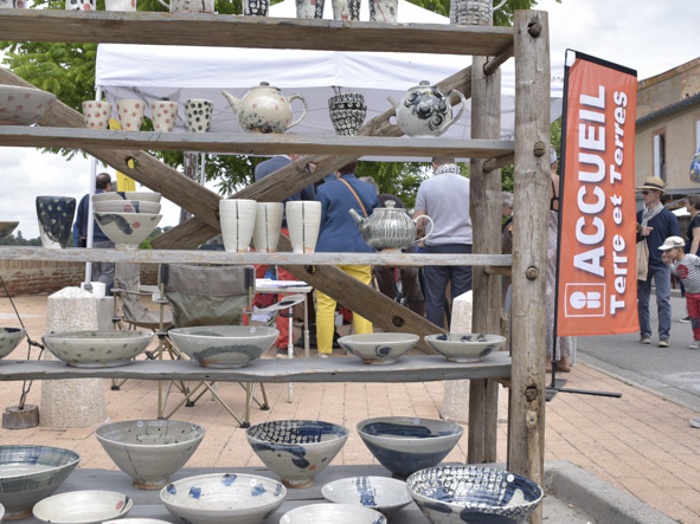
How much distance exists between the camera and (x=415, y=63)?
230 inches

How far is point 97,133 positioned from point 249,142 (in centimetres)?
52

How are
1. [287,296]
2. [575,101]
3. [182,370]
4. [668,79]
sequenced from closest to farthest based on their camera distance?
1. [182,370]
2. [575,101]
3. [287,296]
4. [668,79]

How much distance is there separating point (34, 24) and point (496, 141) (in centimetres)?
171

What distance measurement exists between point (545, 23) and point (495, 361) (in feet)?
4.22

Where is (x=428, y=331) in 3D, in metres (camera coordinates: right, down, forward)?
(0.37, 0.33, 3.50)

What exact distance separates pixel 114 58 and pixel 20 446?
3.70 meters

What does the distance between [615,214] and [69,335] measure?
3.29 m

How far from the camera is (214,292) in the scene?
4.82 metres

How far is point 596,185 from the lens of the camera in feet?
14.7

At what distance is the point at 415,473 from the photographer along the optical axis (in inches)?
102

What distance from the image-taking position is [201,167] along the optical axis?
937 centimetres

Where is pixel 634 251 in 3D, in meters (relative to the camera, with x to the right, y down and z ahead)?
(1.82, -0.07, 4.71)

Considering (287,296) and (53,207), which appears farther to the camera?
(287,296)

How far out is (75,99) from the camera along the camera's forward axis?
12505 millimetres

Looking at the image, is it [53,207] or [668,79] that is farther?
[668,79]

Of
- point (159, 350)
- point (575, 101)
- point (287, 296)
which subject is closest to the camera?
point (575, 101)

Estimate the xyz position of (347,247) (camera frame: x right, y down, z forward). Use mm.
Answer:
(-18, -105, 5442)

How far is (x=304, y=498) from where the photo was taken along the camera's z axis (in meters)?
2.68

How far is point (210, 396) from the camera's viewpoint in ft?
18.8

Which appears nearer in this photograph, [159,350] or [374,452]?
[374,452]

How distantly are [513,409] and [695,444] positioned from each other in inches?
83.6

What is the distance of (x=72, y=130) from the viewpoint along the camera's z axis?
8.22ft
